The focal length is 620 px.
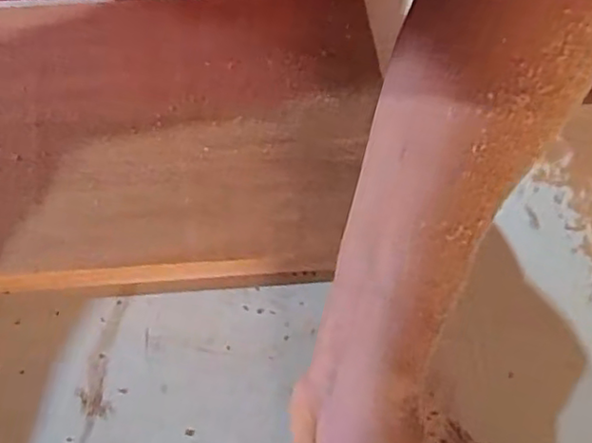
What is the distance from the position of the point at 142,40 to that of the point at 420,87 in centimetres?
20.7

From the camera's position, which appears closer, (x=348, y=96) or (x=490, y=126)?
(x=490, y=126)

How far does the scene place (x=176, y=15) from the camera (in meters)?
0.440

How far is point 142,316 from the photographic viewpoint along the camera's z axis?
0.378 m

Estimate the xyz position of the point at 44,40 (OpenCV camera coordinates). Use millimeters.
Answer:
(-174, -124, 415)

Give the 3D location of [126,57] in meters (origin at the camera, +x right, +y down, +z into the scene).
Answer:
(-0.116, -0.111, 0.418)

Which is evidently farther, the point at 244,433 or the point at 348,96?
the point at 348,96

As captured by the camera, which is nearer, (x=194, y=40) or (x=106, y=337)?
(x=106, y=337)

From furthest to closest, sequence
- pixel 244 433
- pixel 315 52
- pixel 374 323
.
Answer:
1. pixel 315 52
2. pixel 244 433
3. pixel 374 323

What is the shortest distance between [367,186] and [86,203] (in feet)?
0.536

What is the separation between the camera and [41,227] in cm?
34.8

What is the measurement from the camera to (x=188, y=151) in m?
0.384

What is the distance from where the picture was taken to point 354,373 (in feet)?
0.946

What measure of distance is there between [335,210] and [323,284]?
5.2cm

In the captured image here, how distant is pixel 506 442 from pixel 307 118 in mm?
231

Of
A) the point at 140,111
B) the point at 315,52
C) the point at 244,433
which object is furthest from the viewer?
the point at 315,52

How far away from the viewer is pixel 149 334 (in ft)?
1.225

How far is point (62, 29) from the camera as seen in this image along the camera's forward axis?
423 millimetres

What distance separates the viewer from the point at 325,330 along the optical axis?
1.020 feet

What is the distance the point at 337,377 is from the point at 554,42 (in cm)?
17.7

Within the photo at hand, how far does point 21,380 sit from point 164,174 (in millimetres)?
154

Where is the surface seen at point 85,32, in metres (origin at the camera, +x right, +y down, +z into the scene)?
(-0.148, -0.131, 0.427)

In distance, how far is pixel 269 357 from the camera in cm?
37.7
